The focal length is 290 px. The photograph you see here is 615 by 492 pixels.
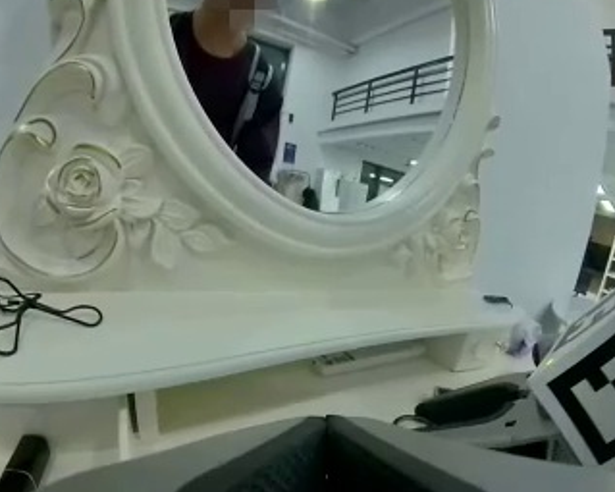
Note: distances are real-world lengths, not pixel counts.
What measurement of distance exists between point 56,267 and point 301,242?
24.3 cm

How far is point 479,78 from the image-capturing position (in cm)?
42.6

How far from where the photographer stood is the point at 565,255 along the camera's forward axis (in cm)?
98.0

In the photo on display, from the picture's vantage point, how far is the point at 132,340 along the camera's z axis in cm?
18.5

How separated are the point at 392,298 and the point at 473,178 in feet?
0.861

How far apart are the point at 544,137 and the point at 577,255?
96.0cm

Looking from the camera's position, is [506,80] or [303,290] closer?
[303,290]

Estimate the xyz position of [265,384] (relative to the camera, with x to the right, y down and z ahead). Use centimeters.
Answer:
(-4.8, 15.2, 29.9)

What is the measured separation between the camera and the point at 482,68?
0.420 m

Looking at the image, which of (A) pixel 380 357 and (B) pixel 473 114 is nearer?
(A) pixel 380 357

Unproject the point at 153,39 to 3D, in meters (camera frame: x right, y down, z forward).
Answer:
(-0.129, -0.174, 0.207)

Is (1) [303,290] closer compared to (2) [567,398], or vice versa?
(2) [567,398]

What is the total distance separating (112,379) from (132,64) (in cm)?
23.7

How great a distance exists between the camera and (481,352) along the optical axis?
0.387 metres

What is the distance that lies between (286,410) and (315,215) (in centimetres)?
21.0

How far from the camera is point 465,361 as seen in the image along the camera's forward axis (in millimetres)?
379

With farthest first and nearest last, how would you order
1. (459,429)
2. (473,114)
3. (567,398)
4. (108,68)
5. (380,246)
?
(473,114), (380,246), (108,68), (459,429), (567,398)

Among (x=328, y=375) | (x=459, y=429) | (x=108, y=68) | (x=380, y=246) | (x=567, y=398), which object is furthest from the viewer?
(x=380, y=246)

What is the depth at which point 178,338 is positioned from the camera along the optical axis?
0.201 meters

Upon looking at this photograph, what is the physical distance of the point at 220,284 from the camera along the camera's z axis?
304mm

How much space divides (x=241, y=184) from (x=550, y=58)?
34.77 inches

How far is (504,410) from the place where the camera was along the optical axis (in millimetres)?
149

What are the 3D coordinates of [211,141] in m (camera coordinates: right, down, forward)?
(-0.086, -0.094, 0.253)
